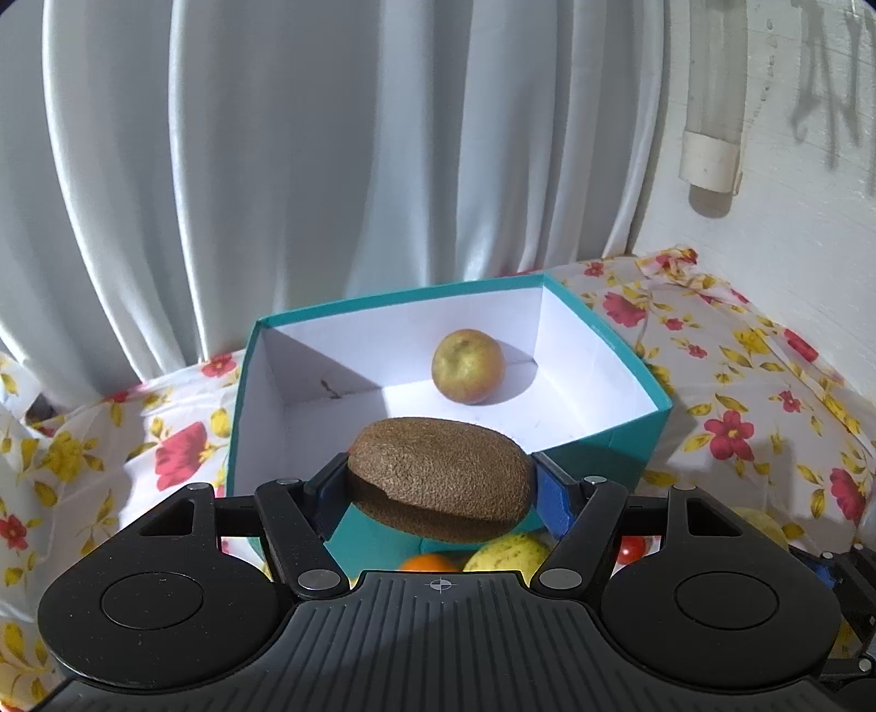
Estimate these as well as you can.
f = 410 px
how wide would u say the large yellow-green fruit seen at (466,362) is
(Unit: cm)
6.7cm
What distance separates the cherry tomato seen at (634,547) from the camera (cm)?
23.1cm
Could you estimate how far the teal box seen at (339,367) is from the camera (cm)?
40.0cm
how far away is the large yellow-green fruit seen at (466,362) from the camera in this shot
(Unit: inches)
14.6in
